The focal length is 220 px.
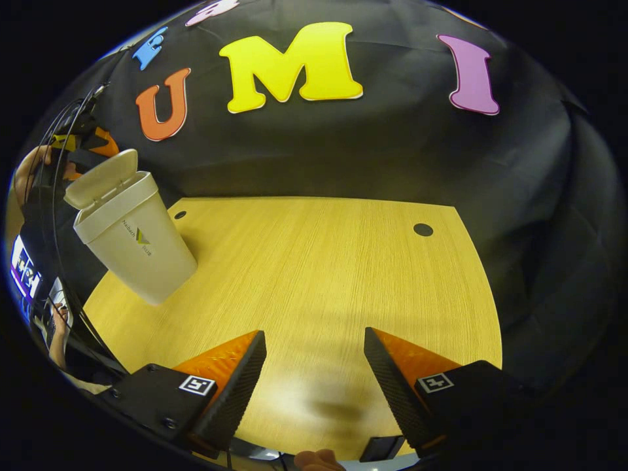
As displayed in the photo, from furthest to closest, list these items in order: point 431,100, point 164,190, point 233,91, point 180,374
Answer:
1. point 164,190
2. point 233,91
3. point 431,100
4. point 180,374

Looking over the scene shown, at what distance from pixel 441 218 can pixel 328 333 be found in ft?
1.671

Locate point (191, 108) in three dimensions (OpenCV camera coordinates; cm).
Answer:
(-40.1, -47.6, 47.3)

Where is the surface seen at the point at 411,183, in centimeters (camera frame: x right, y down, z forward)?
(28.6, -17.5, 54.9)

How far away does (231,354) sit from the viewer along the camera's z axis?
0.337 feet

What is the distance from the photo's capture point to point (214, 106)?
1.526 ft

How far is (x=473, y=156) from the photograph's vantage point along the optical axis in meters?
0.411

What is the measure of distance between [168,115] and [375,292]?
3.017 feet

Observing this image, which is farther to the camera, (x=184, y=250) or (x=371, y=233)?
(x=371, y=233)

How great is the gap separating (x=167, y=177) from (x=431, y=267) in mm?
1033

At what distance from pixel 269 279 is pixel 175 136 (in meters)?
0.680

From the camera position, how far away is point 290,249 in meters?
0.515

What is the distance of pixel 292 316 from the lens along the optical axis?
1.194ft

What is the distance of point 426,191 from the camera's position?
21.83 inches

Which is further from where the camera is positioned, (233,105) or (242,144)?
(242,144)

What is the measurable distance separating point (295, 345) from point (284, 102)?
24.63 inches

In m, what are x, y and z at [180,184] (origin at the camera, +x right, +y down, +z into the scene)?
(-0.569, -0.254, 0.737)

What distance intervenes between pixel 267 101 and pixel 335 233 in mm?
458

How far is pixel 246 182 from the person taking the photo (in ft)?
2.217

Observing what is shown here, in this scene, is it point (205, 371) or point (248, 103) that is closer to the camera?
point (205, 371)

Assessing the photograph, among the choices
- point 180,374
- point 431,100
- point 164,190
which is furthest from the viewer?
point 164,190

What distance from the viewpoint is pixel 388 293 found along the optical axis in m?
0.385

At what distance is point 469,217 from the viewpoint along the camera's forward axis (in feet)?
1.832
